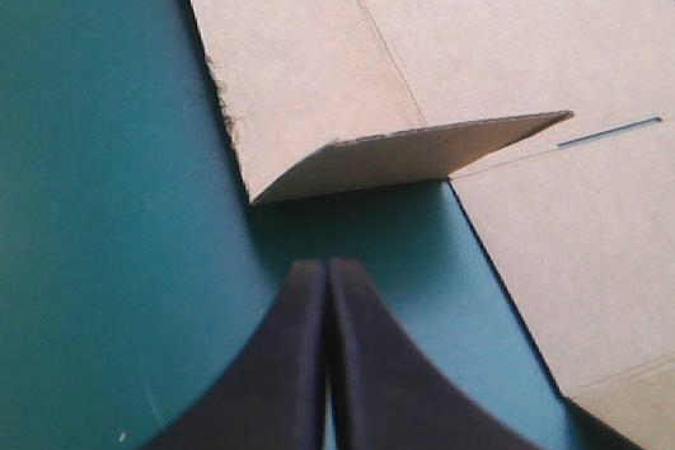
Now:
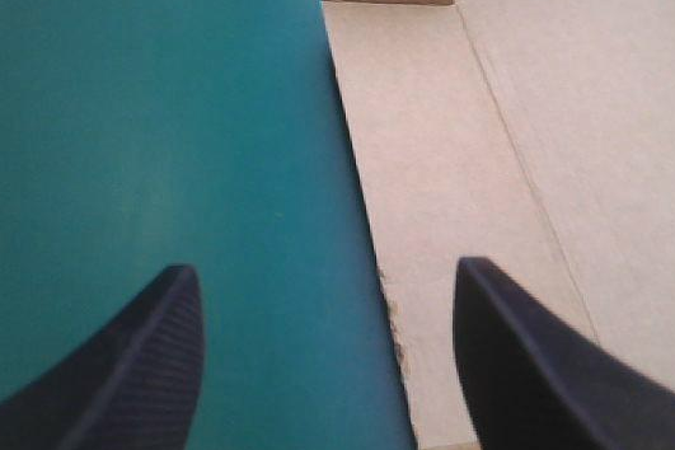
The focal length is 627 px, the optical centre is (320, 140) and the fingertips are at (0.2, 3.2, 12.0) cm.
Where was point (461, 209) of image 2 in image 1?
[290, 10]
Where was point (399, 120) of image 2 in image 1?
out of view
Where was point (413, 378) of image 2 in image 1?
[244, 143]
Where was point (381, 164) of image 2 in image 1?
out of view
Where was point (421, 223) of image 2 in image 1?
[250, 18]
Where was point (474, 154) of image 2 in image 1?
out of view
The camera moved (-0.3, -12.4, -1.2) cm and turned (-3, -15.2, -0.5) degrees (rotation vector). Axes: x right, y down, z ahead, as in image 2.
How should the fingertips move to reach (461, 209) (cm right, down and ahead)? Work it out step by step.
In image 1: (290, 10)
Lens distortion: small
With the camera's turn undone = (290, 10) rotated by (3, 15.2, 0.5) degrees = (461, -28)
Parallax in y = -28 − 209 = -237 px
Pixels from centre = -28 − 140 = -168 px
Depth = (focal length × move down − pixels from centre × move ahead) / parallax = (627 × (-12.4) − (-168) × (-1.2)) / (-237) = (-7774.8 − 201.6) / (-237) = -7976.4 / (-237) = 33.7 cm
Right of the camera = (x − centre x) × depth / focal length = (461 − 320) × 33.7 / 627 = 7.6 cm
Down from the camera = (y − centre y) × depth / focal length = (209 − 140) × 33.7 / 627 = 3.7 cm
From the fingertips = (right, down, depth) − fingertips = (7.6, 3.7, 33.7) − (0.2, 3.2, 12.0) = (7.4, 0.5, 21.7) cm
Between the fingers? no
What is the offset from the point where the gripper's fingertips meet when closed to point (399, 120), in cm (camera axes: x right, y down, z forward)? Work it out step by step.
In image 1: out of view, so can't triangulate
Depth by eye ≈ 36.8 cm
Right of the camera = (x − centre x) × depth / focal length = (399 − 320) × 36.8 / 627 = 4.6 cm
Down from the camera = (y − centre y) × depth / focal length = (120 − 140) × 36.8 / 627 = -1.2 cm
From the fingertips = (right, down, depth) − fingertips = (4.6, -1.2, 36.8) − (0.2, 3.2, 12.0) = (4.4, -4.4, 24.8) cm
Between the fingers? no
